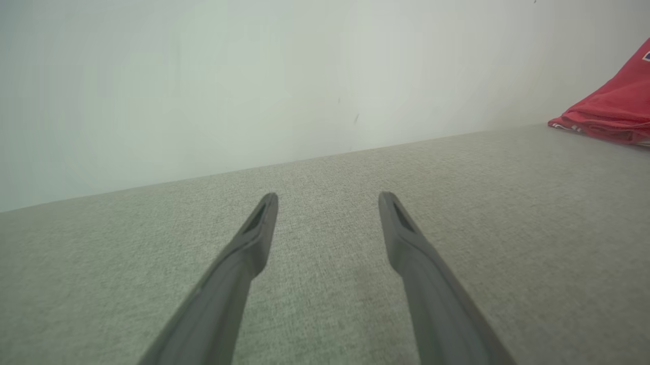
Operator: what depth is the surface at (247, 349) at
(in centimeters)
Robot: 10.0 centimeters
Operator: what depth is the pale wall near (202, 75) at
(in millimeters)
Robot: 355 millimeters
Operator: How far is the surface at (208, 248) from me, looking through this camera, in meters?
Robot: 0.152 meters
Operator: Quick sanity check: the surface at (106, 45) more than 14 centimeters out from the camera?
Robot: Yep
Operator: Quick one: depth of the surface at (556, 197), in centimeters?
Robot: 18.2 centimeters
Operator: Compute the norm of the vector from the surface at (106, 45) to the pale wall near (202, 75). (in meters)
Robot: 0.121 meters
